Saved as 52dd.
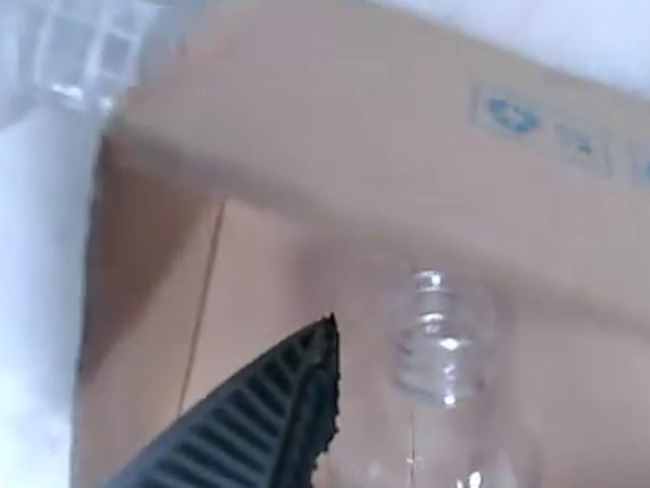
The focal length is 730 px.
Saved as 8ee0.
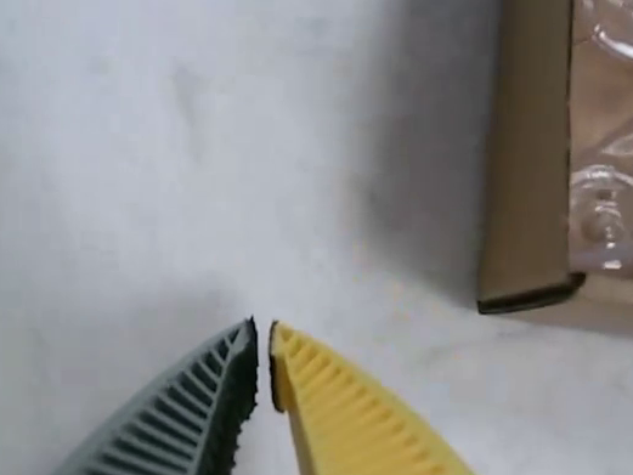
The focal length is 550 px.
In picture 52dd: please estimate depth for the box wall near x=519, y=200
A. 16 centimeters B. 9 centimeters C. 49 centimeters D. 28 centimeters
B. 9 centimeters
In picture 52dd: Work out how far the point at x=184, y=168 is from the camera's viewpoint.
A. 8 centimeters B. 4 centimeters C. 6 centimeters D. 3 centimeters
A. 8 centimeters
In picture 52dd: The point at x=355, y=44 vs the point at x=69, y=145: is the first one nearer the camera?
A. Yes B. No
A. Yes
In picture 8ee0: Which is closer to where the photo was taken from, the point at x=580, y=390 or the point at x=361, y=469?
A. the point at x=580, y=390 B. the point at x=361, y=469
B. the point at x=361, y=469
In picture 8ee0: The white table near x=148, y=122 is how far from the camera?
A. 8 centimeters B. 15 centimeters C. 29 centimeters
B. 15 centimeters
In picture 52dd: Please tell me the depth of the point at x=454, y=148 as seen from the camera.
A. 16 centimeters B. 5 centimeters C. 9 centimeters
C. 9 centimeters
